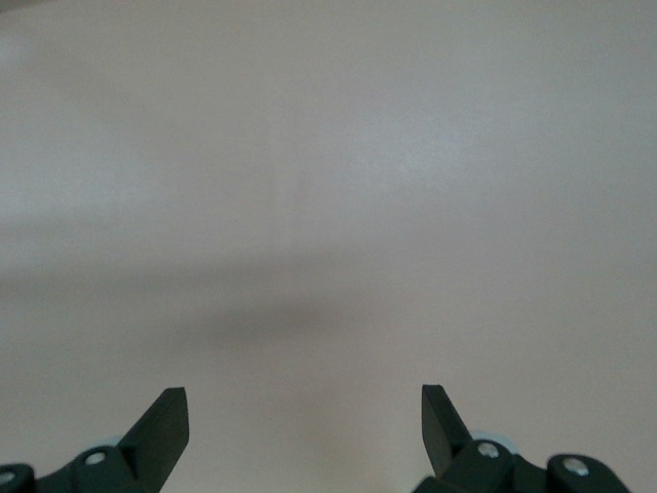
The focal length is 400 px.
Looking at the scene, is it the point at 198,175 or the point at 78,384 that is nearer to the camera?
the point at 198,175

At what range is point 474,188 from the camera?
0.607 m

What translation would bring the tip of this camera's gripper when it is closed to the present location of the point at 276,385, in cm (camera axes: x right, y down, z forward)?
(-8.2, 17.3, 50.9)

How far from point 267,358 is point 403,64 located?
0.515 metres

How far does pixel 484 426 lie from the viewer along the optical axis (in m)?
0.656

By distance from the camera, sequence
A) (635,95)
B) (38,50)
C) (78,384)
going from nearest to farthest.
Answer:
1. (635,95)
2. (38,50)
3. (78,384)

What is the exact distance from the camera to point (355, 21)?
0.587 m

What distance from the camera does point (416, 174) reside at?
2.001 ft

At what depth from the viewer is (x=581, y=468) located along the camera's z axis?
0.304ft

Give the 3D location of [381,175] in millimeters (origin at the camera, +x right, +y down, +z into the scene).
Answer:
(77, -113, 614)

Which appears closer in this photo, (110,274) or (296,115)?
(296,115)

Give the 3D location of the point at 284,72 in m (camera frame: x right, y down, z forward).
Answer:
(-0.071, -0.268, 0.604)

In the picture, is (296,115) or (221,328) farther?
(221,328)

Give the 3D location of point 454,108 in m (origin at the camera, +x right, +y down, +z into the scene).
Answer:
(0.185, -0.210, 0.593)

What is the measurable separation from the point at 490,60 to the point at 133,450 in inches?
25.36

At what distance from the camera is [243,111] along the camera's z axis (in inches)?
24.25

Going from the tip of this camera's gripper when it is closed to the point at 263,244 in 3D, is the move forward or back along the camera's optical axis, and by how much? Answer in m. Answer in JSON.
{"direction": "forward", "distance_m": 0.478}

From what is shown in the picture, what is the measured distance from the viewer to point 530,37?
0.572 metres

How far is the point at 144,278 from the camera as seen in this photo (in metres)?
0.664

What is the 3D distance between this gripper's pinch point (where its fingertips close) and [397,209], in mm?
485

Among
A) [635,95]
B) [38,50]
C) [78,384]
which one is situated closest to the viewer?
[635,95]

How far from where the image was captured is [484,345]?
63.8 centimetres

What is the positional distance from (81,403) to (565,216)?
2.864 feet

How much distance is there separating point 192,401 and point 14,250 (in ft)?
1.310

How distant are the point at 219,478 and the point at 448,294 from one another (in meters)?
0.518

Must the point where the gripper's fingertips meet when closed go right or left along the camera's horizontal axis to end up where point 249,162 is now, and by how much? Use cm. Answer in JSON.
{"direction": "left", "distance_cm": 11.7}

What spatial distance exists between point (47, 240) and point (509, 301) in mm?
770
